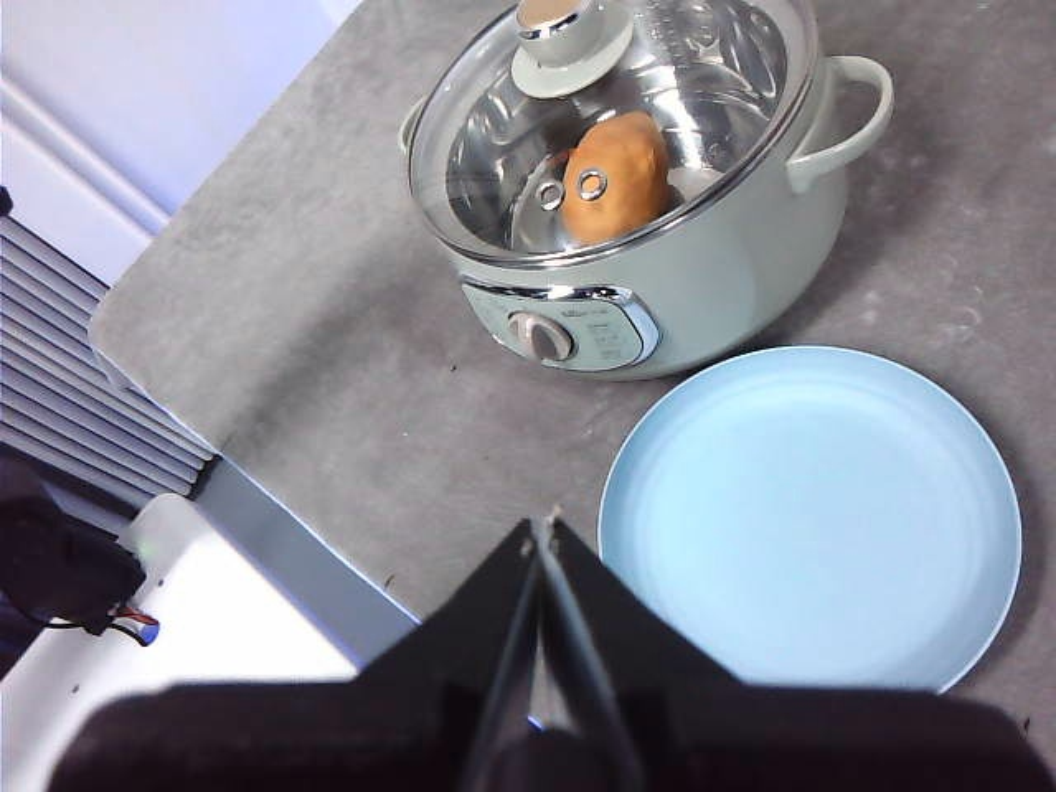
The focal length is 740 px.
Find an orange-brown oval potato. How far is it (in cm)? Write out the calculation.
Location: (624, 147)
Edge pixels: (566, 193), (666, 159)
Size in the image = sqrt((666 - 566)**2 + (193 - 159)**2) = 106 px
True size ~ 6.4 cm
Distance = focal length * true size / size in the image = 740 * 6.4 / 106 = 44.7 cm
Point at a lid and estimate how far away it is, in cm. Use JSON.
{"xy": [716, 70], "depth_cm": 47.2}
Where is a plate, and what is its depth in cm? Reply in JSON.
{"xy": [809, 507], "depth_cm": 39.2}
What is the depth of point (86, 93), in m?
1.259
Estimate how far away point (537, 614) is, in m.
0.116
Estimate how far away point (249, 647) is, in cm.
50.0
